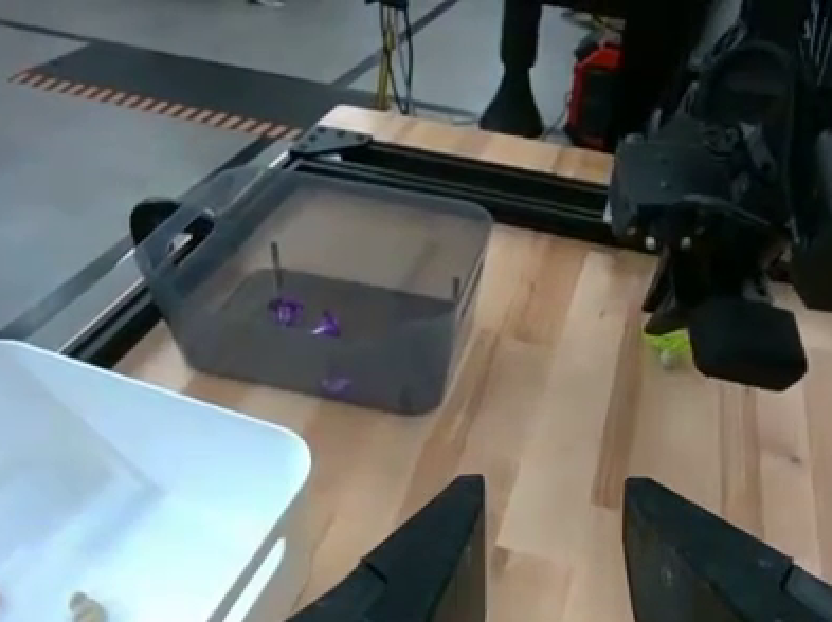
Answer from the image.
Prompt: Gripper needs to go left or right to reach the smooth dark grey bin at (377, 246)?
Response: Left

